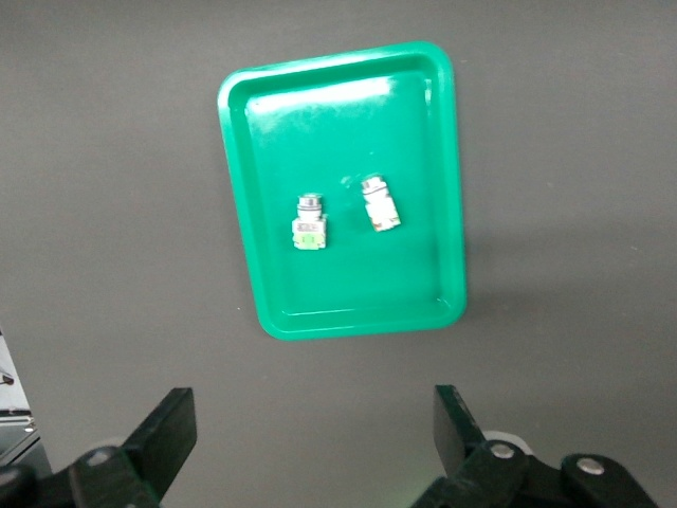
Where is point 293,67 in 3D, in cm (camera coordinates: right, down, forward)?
(-5.4, -21.4, 45.7)

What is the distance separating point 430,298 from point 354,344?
0.121 meters

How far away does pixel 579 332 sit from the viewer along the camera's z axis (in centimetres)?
53.2

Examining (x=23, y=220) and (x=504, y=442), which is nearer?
(x=504, y=442)

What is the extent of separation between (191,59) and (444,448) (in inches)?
19.92

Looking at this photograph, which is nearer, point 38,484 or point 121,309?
point 38,484

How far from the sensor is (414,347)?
55.8 centimetres

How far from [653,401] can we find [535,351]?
175mm

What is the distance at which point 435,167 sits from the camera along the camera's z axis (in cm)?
48.7

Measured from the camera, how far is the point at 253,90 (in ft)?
1.565

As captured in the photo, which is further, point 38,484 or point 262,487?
point 262,487

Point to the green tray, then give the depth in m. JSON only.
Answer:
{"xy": [345, 316], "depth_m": 0.541}

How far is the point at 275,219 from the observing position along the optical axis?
0.526 meters

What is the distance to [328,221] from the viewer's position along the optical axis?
521mm

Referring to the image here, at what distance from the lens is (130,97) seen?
50.1 centimetres

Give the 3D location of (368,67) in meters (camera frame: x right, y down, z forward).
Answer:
(0.030, -0.214, 0.457)

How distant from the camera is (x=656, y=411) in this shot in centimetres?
55.2

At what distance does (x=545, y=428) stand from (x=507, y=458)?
565 millimetres
